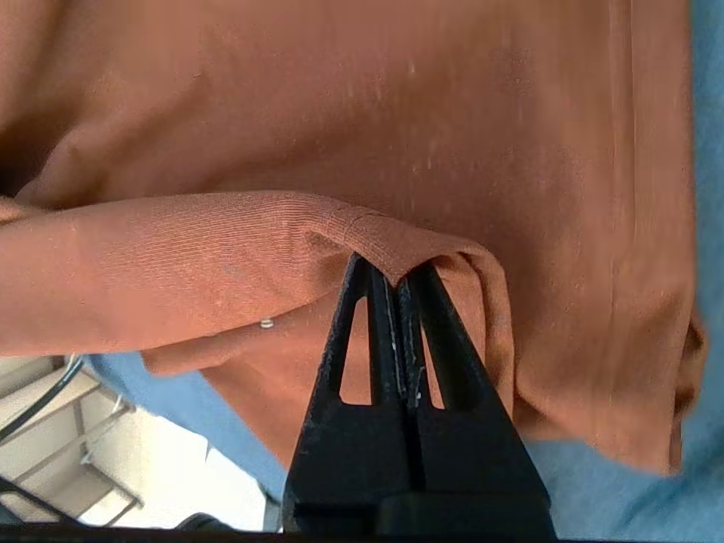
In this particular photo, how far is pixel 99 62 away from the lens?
212mm

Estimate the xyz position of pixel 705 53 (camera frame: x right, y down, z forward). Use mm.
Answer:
(96, -61, 139)

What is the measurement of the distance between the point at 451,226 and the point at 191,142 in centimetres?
11.9

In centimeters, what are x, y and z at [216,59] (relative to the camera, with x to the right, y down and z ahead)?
(-5.8, -8.4, 19.1)

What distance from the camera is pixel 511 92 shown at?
0.504 feet

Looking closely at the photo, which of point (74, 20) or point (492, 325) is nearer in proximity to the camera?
point (492, 325)

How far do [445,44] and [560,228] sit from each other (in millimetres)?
70

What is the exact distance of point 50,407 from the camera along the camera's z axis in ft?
4.01

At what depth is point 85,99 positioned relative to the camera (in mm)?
222

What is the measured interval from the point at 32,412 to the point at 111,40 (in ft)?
4.09

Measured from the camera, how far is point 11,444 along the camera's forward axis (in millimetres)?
1175

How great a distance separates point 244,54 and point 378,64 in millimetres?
56

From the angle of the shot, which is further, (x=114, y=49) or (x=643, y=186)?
(x=114, y=49)

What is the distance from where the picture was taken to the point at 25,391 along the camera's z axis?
3.978ft

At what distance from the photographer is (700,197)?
150mm

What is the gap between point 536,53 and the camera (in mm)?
149

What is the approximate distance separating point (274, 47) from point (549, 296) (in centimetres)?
13.4

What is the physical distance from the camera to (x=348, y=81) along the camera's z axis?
17.5cm

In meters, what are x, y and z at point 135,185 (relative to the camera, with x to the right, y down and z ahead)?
(-0.109, -0.042, 0.230)

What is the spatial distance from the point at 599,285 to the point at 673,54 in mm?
67
